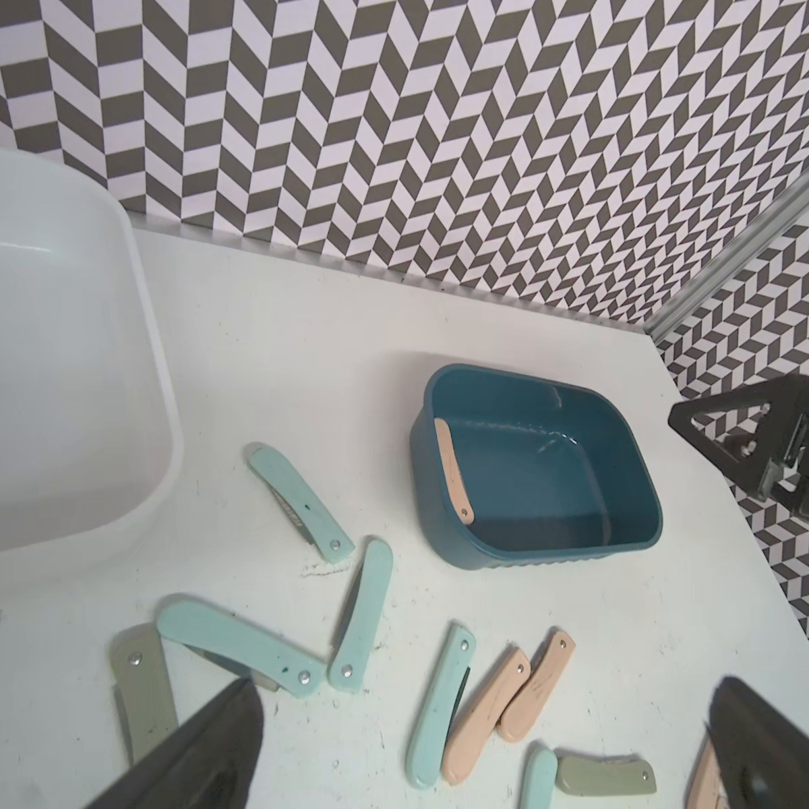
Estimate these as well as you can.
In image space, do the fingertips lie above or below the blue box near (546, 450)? below
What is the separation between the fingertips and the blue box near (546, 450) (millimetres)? 422 mm
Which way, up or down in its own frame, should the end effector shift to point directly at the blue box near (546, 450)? down
